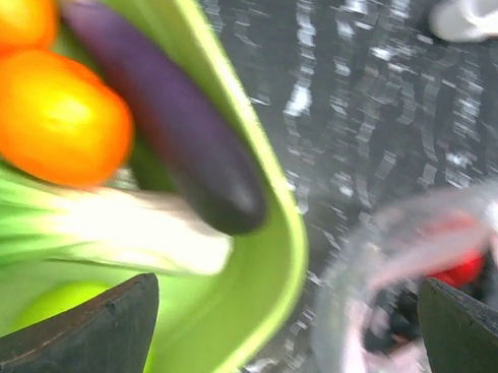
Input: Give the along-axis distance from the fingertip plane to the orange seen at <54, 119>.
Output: ~90mm
